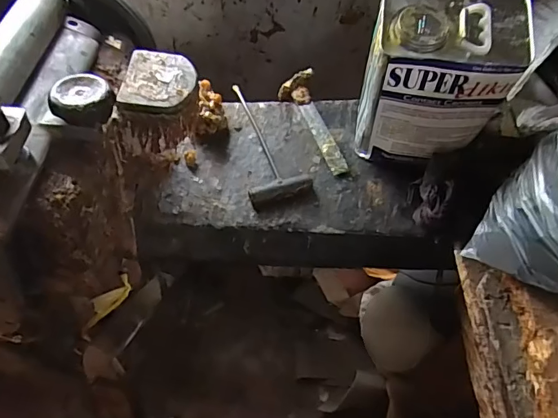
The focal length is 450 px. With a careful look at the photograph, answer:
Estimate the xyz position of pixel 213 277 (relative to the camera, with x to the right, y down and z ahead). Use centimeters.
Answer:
(-20.0, 21.1, 138.6)

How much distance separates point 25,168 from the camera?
396mm

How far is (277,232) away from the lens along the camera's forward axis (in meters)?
0.634

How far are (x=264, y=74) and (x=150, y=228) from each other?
0.595 m

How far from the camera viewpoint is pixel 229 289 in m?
1.379

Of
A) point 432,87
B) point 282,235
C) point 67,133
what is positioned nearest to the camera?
point 67,133

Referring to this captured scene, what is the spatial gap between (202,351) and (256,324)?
17.5 centimetres

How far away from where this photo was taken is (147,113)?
50.2cm

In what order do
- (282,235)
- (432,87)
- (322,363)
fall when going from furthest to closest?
(322,363)
(282,235)
(432,87)

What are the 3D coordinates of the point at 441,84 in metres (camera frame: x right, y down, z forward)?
(0.179, -0.137, 0.494)

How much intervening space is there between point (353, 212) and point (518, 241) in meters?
0.220

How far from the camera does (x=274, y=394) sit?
1.254 metres

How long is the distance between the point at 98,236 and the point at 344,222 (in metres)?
0.321

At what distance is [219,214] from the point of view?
2.084ft

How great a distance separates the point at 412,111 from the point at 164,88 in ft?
0.974

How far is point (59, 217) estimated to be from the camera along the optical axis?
41.0 centimetres

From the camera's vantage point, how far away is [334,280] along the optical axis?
4.096ft

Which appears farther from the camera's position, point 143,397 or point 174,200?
point 143,397

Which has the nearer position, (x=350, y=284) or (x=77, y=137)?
(x=77, y=137)

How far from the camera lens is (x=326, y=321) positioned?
137.9 cm

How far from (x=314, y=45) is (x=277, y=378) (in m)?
0.894

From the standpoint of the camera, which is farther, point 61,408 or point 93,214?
point 61,408

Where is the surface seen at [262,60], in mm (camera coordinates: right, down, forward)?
(-39, -347, 1052)
